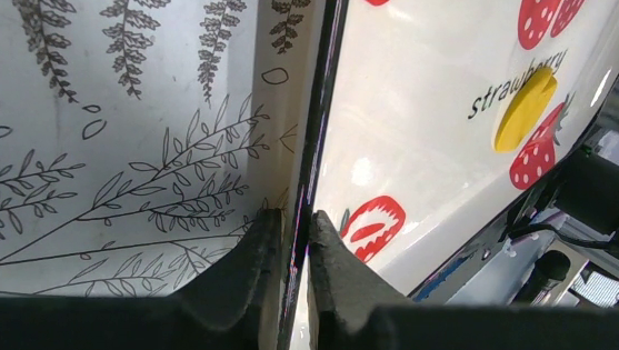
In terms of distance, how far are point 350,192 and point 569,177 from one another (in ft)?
1.155

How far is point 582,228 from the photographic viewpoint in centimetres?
47.3

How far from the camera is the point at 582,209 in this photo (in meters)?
0.440

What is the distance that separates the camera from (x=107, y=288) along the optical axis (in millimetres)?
116

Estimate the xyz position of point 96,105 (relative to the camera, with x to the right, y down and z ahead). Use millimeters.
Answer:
(-40, -13, 87)

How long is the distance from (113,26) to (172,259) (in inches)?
2.65

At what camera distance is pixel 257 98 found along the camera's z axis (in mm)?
117

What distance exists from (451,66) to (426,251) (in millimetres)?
135

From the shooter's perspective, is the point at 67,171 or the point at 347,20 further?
the point at 347,20

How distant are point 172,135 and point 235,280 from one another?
3.7cm

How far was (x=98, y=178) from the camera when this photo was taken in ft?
0.316

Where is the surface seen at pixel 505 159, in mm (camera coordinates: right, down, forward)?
(121, -10, 297)

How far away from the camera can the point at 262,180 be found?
137 millimetres

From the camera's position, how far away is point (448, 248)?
12.26 inches

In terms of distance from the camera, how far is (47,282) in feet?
0.333

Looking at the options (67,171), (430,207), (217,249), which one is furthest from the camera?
(430,207)

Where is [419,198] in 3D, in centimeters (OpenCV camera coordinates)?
(5.2, 1.1, 22.7)

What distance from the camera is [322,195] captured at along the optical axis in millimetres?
158

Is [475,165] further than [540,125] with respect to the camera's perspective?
No

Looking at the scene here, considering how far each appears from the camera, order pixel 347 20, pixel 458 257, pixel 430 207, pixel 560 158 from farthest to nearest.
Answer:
pixel 560 158
pixel 458 257
pixel 430 207
pixel 347 20

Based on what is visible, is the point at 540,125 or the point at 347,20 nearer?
the point at 347,20
